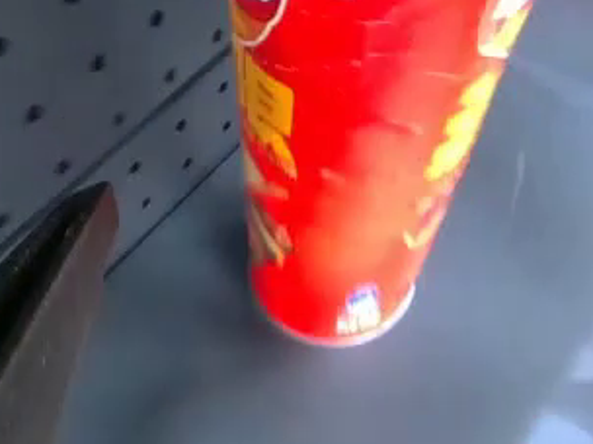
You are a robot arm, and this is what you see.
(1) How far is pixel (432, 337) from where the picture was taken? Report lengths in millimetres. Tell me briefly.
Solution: Approximately 229 mm.
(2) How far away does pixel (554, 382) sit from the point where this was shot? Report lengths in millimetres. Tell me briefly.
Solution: 222 mm from the camera.
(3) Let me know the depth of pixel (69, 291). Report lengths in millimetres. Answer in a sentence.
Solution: I'd estimate 104 mm.
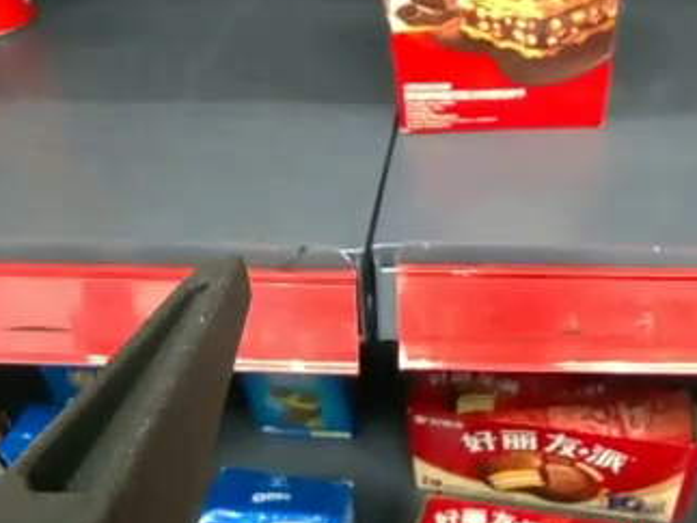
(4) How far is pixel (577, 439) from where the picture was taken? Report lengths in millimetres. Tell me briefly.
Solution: Approximately 517 mm.
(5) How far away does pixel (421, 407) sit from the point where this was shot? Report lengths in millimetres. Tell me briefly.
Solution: 555 mm from the camera.
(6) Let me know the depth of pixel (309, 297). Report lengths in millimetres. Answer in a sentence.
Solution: I'd estimate 258 mm.
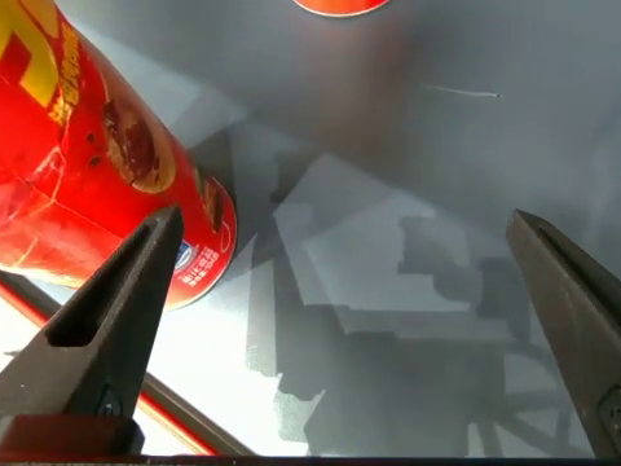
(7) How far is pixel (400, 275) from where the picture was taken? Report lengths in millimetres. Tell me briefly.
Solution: Approximately 173 mm.
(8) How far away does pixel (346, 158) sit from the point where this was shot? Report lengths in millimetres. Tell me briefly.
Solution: 195 mm from the camera.
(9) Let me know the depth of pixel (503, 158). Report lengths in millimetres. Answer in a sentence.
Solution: I'd estimate 185 mm.
